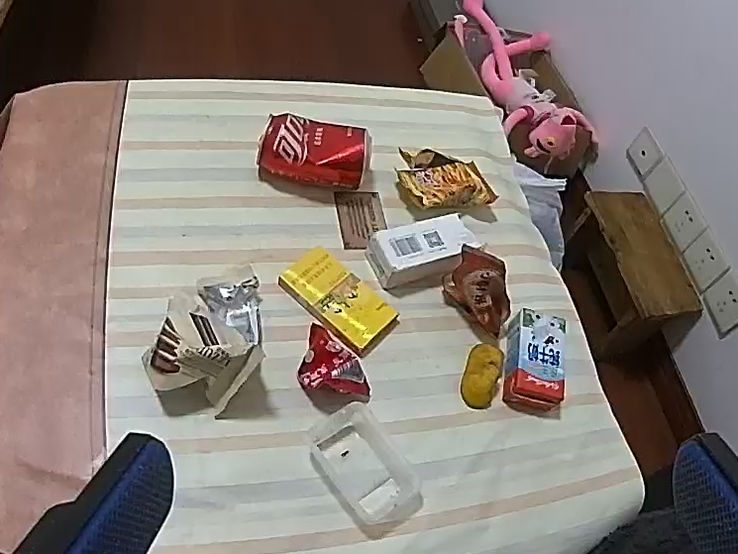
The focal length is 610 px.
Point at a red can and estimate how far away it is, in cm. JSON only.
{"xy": [313, 151], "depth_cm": 59.0}
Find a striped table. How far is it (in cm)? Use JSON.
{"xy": [238, 538], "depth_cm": 40.9}
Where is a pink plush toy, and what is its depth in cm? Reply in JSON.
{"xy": [530, 99], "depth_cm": 124.9}
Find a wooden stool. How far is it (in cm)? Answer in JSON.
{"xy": [640, 267], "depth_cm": 108.1}
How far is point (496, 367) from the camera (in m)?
0.554
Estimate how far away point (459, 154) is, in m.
0.729
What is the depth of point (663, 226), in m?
1.173
